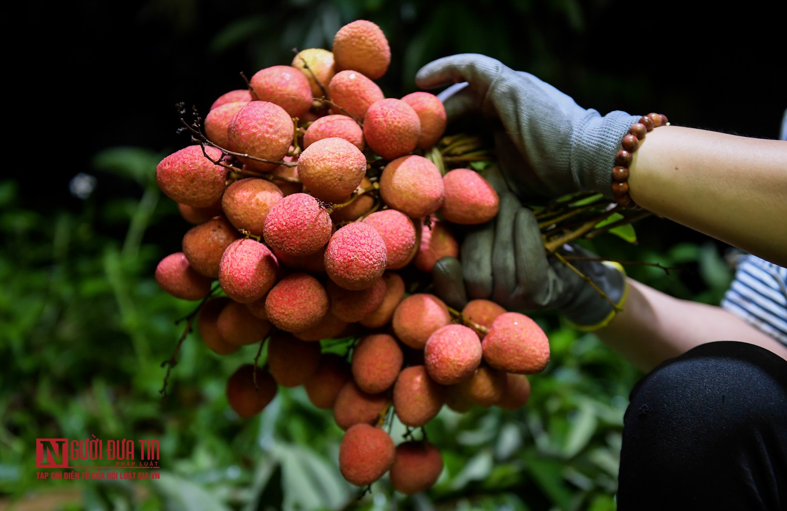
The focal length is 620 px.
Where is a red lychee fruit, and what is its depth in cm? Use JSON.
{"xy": [192, 176], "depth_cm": 31.2}
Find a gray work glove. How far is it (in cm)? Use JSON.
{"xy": [532, 126], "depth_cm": 34.8}
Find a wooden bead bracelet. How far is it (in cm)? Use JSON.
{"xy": [629, 155], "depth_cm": 31.6}
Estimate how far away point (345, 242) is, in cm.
29.1
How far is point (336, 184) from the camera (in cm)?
30.1
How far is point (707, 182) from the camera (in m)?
0.288
